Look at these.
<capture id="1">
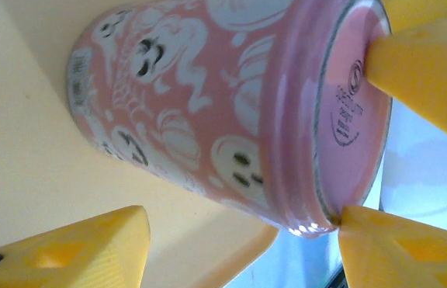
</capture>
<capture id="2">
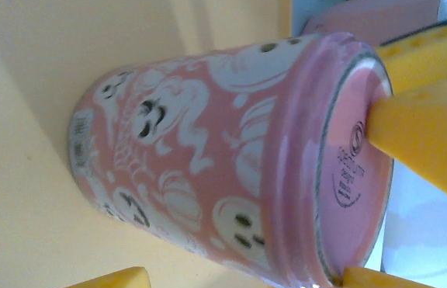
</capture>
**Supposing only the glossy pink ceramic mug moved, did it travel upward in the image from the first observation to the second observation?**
no

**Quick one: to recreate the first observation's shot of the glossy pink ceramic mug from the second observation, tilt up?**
no

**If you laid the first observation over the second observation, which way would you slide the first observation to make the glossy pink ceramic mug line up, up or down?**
down

